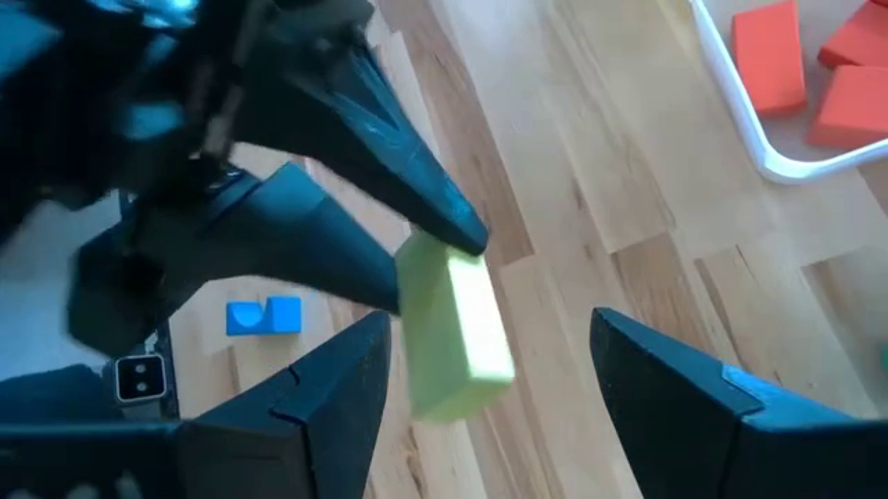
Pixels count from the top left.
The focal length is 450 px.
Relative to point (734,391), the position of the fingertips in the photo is higher.
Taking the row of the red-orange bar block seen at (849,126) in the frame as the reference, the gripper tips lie below it.
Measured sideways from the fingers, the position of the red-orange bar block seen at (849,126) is 18.4 centimetres right.
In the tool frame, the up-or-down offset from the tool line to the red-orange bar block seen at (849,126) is 3.6 centimetres up.
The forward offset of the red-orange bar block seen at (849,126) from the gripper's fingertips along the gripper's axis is 13.0 centimetres.
